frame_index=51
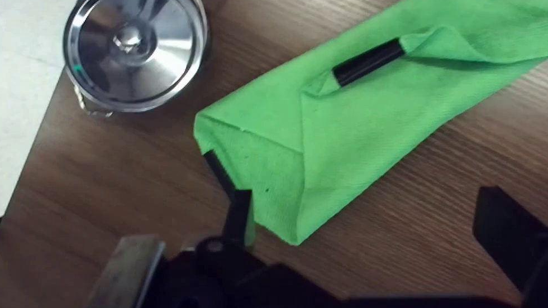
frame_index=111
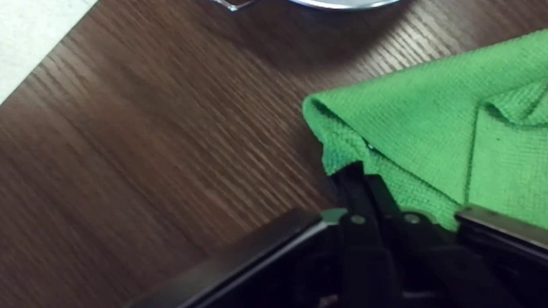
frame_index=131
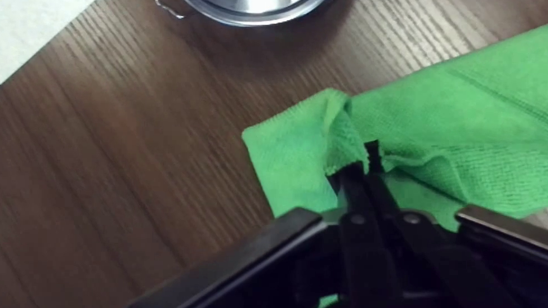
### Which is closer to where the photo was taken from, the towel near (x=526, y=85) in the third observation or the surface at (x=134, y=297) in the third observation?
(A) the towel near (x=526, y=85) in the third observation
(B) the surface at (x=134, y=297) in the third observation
A

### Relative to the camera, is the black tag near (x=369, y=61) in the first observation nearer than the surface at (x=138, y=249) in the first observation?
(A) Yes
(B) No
B

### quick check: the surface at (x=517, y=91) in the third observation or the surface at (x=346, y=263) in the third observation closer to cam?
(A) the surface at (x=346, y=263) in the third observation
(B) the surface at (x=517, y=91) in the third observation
A

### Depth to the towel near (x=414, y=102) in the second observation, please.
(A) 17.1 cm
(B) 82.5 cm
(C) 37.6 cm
A

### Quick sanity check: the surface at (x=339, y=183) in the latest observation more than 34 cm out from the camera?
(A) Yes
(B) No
B

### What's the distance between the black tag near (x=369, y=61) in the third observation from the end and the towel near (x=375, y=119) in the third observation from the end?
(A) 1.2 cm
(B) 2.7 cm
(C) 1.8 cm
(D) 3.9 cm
D

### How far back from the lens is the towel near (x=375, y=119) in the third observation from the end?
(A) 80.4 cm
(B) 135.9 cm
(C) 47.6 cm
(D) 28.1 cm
D

